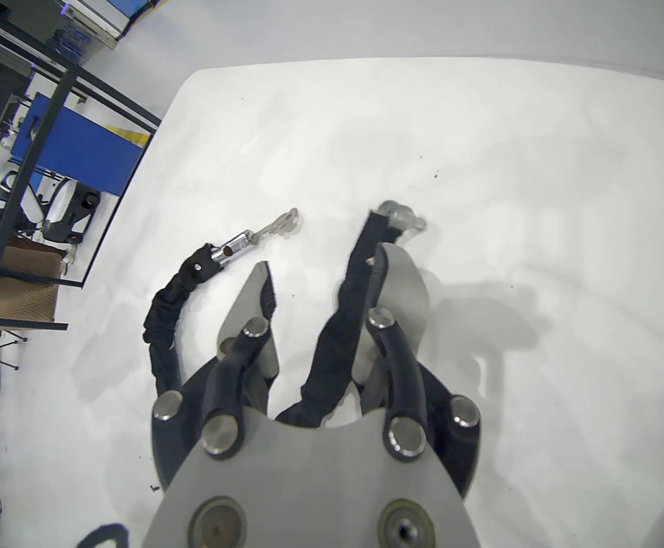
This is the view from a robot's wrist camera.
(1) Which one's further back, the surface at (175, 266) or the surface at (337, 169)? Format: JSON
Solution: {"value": "surface at (175, 266)"}
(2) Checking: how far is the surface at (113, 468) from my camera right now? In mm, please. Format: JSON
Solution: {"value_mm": 280}
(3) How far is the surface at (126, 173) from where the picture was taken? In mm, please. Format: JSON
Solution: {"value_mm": 1861}
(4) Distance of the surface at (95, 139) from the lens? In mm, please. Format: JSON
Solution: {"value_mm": 1584}
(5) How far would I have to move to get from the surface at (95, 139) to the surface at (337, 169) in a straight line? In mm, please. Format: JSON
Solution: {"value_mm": 2219}
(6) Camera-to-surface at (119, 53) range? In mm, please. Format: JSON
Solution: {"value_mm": 3707}
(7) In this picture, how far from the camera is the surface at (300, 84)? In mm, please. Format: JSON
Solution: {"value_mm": 281}
